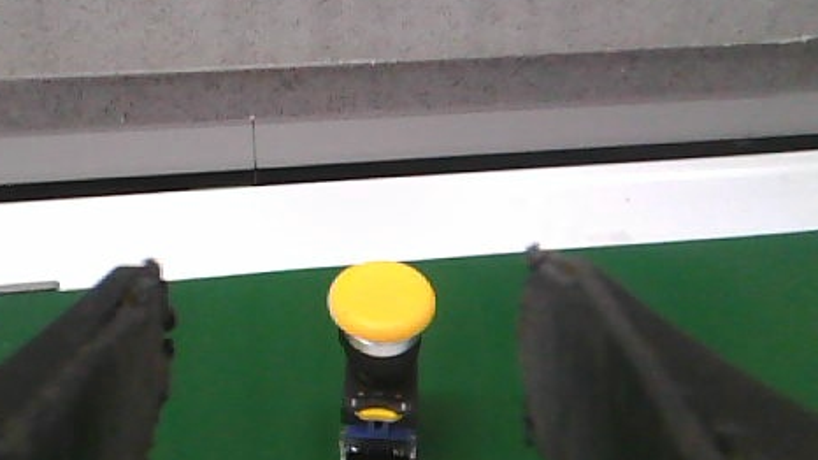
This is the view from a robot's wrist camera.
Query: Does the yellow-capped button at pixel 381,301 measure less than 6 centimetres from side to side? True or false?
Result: true
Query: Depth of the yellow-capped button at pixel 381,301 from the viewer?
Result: ~31.1 centimetres
